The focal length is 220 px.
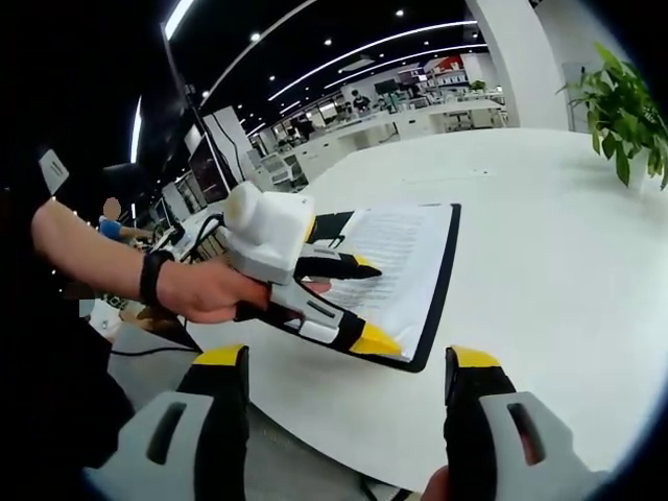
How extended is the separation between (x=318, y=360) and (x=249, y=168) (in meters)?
3.99

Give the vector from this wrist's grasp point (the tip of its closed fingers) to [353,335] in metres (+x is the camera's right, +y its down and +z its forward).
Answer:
(0.005, 0.009, 0.062)

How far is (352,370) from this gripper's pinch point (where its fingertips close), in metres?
0.11

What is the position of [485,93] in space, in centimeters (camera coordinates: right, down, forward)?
(313.0, -355.3, 304.8)

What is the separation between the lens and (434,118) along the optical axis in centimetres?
200.2

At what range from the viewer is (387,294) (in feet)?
0.88

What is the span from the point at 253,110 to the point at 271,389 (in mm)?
5902

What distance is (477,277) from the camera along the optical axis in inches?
9.45

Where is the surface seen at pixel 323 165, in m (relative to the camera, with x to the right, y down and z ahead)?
(-0.255, -1.172, 2.688)

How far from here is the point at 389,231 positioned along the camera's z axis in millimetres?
380

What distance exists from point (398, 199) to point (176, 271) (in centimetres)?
45.1

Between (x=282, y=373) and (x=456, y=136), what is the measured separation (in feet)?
3.37

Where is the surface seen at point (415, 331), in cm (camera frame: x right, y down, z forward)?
(7.7, 8.0, 21.4)

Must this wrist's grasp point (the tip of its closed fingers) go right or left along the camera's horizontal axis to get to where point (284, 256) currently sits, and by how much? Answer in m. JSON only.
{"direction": "left", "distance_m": 0.050}

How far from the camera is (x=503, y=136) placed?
1.989 ft

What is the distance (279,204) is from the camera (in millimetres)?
163

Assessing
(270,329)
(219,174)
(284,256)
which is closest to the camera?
(284,256)

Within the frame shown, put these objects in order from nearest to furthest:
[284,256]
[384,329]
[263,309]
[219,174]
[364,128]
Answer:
1. [284,256]
2. [263,309]
3. [384,329]
4. [219,174]
5. [364,128]

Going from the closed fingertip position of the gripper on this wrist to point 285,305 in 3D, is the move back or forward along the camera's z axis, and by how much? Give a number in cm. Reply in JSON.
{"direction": "forward", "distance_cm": 5.3}

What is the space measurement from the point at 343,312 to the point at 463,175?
1.528ft

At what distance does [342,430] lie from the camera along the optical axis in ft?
0.54

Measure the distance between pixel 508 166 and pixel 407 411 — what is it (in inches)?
22.97

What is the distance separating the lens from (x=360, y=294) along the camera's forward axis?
287mm

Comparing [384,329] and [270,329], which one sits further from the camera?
[270,329]

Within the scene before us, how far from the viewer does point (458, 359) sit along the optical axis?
0.12 metres

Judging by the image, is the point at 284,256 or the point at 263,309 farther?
the point at 263,309
